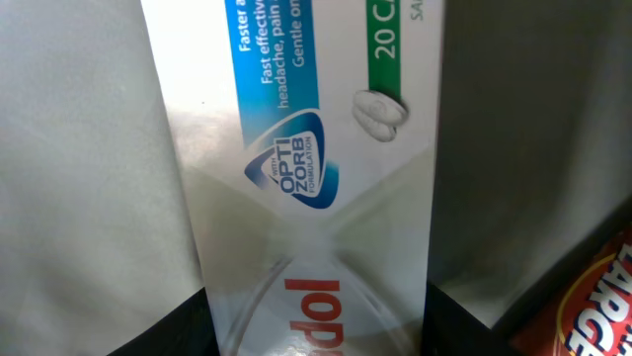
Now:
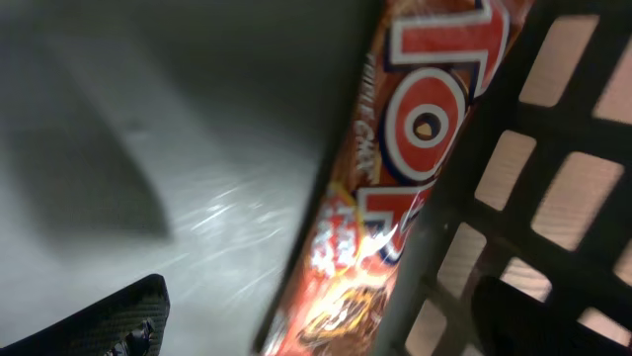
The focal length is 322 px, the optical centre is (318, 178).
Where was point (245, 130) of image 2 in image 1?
[555, 141]
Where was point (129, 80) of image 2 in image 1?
[467, 42]
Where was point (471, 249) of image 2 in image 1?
out of view
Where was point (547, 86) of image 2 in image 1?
out of view
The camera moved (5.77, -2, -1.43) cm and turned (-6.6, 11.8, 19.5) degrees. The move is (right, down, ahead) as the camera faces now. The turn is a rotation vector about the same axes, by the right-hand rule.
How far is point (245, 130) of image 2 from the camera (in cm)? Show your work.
Match in image 1: (555, 141)
Lens distortion: small
Corrected for the turn = (555, 141) rotated by (6.6, -11.8, -19.5) degrees = (443, 49)
Disparity in x = 443 - 245 = 198 px
Pixels from centre = 443 - 318 = 125 px
Depth = (focal length · move right - pixels from centre · move ahead) / disparity = (322 · 5.77 - 125 · (-1.43)) / 198 = (1857.94 - (-178.75)) / 198 = 2036.69 / 198 = 10.3 cm
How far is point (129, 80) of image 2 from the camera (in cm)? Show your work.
Match in image 1: (467, 42)
Lens distortion: small
Corrected for the turn = (467, 42) rotated by (6.6, -11.8, -19.5) degrees = (341, -26)
Disparity in x = 341 - 129 = 212 px
Pixels from centre = 341 - 318 = 23 px
Depth = (focal length · move right - pixels from centre · move ahead) / disparity = (322 · 5.77 - 23 · (-1.43)) / 212 = (1857.94 - (-32.89)) / 212 = 1890.83 / 212 = 8.9 cm
